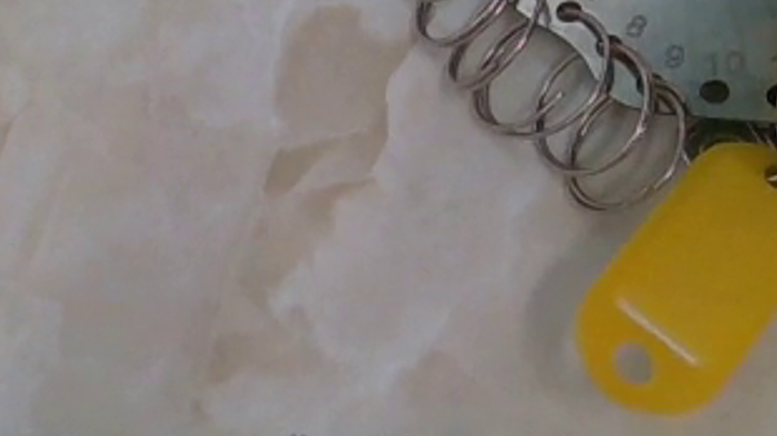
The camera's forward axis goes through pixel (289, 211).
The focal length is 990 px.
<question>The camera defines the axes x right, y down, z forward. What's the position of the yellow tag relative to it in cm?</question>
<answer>(6.0, 0.9, 14.2)</answer>
